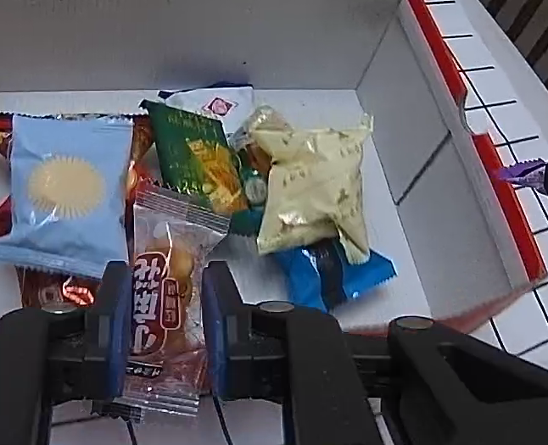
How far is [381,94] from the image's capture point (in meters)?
0.440

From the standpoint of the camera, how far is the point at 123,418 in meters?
0.314

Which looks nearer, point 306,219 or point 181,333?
point 181,333

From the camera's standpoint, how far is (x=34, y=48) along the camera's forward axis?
36.2cm

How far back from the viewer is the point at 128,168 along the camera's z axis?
1.020ft

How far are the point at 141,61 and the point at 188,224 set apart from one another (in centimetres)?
26.7

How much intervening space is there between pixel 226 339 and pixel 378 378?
26 millimetres

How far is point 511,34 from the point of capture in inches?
40.79

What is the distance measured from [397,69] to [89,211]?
236 millimetres

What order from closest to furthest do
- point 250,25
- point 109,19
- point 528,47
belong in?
point 109,19, point 250,25, point 528,47

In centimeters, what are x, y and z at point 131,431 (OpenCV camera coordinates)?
(-7.0, 11.1, 31.3)

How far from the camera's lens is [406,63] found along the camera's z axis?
1.318ft

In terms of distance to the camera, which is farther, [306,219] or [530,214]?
[530,214]

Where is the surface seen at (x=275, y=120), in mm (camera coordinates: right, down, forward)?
(1, -62, 388)

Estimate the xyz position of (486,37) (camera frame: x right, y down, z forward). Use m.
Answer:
(0.206, -0.166, 0.560)

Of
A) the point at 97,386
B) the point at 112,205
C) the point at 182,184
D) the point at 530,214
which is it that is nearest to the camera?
the point at 97,386

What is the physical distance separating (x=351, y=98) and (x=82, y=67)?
7.88 inches

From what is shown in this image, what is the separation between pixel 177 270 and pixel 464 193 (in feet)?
0.793

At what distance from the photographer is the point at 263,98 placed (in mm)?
446

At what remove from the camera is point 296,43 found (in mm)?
417

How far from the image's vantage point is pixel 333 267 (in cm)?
35.1

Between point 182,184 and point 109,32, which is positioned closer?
point 182,184
